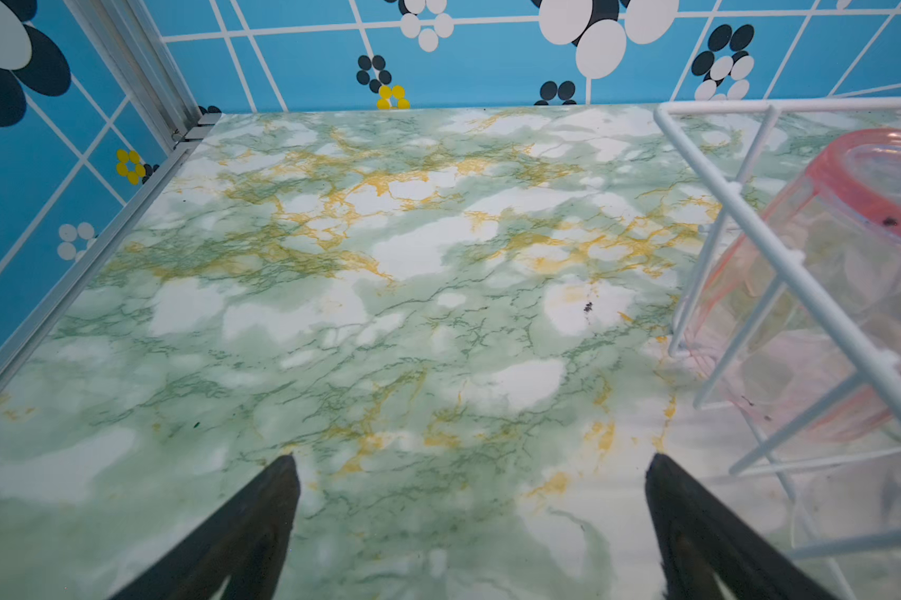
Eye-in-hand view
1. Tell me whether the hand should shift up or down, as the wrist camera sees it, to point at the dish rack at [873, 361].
up
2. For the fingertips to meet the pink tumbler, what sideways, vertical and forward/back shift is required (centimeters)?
right: 11.9 cm / up: 5.3 cm / forward: 3.9 cm
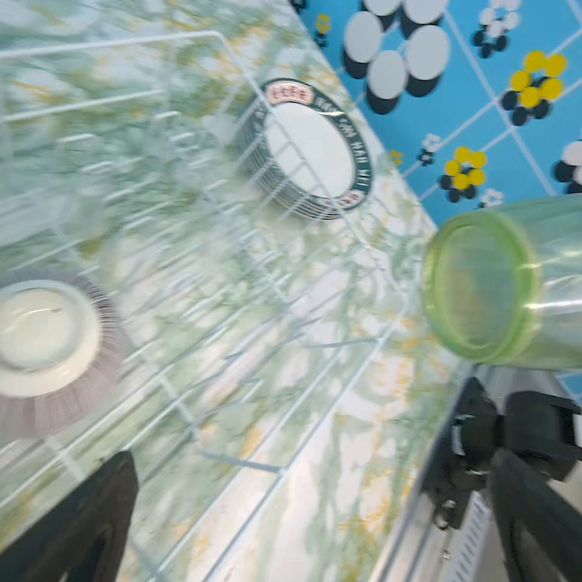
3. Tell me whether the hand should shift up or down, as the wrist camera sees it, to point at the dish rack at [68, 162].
up
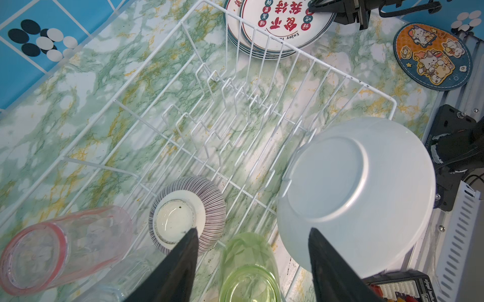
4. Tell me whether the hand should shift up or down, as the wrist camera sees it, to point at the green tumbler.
down
